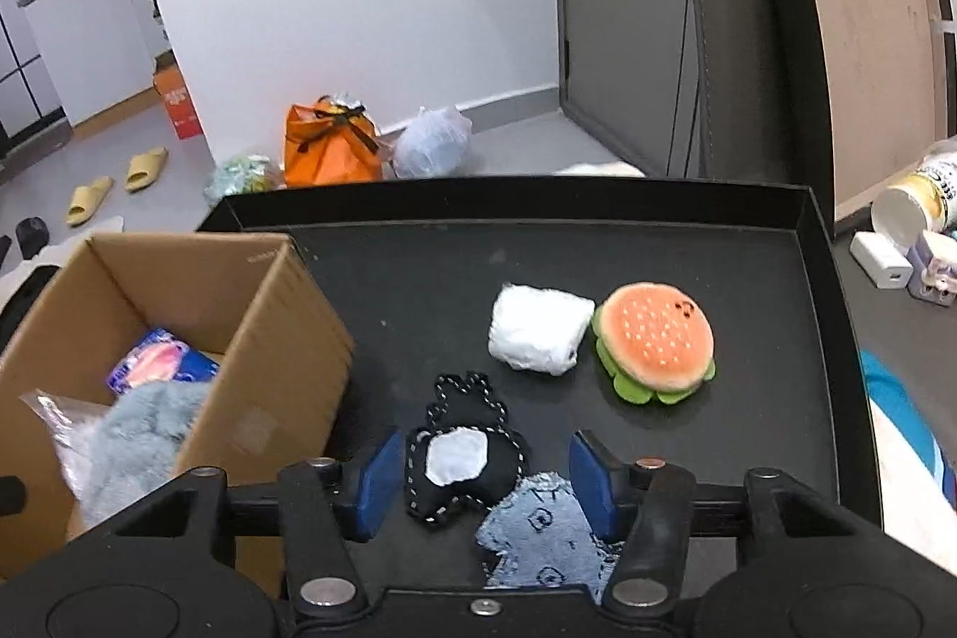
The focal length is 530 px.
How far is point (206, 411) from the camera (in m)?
0.157
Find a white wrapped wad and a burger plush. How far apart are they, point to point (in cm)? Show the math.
White wrapped wad: at (540, 326), depth ~ 24.4 cm
Burger plush: at (657, 340), depth ~ 22.5 cm
Difference in the image plane ~ 5.1 cm
Depth difference = 24.4 - 22.5 = 1.9 cm
Total distance = sqrt(difference in the image plane**2 + depth difference**2) = sqrt(5.1**2 + 1.9**2) = 5.4 cm
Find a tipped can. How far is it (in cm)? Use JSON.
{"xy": [935, 198], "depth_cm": 31.6}
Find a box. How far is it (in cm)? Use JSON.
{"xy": [273, 383], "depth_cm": 19.1}
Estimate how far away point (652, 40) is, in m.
0.949
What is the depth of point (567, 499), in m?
0.198
